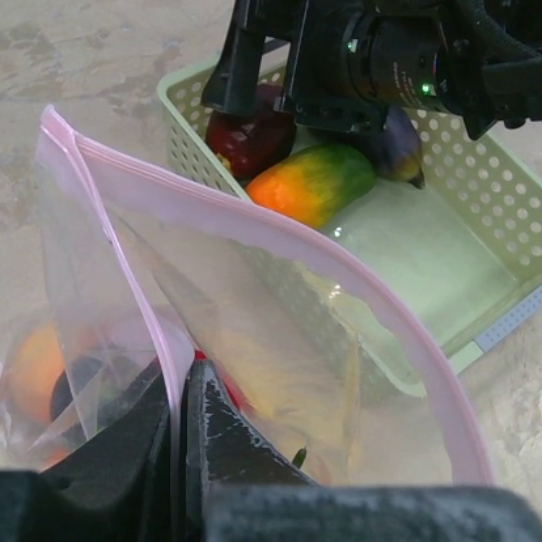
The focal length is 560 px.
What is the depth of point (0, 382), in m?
0.35
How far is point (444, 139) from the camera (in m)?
0.48
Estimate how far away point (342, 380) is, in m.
0.43
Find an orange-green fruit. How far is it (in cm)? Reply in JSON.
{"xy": [321, 178], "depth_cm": 43.8}
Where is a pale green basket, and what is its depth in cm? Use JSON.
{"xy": [475, 244], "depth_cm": 49.2}
